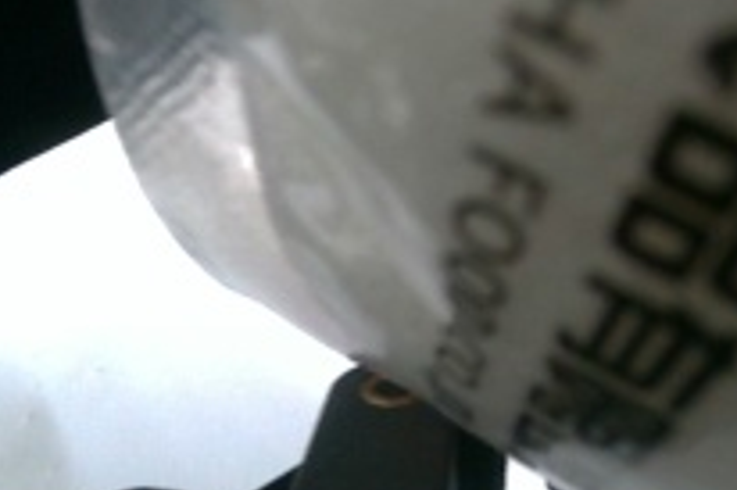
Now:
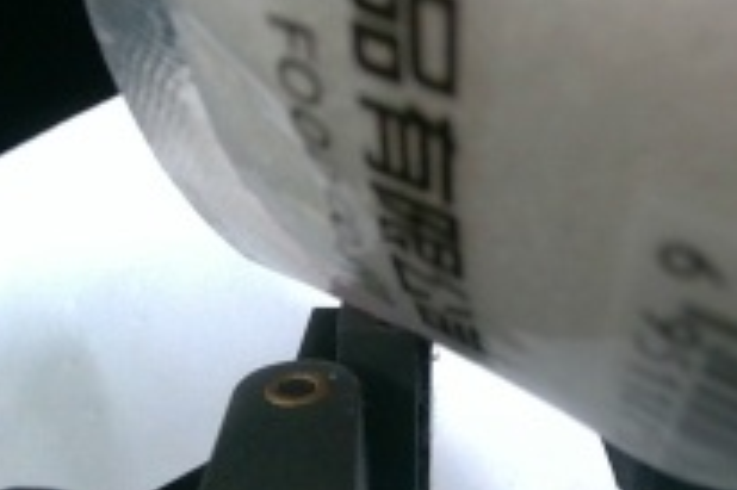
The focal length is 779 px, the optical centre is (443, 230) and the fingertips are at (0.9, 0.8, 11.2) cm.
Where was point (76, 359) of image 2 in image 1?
[34, 413]
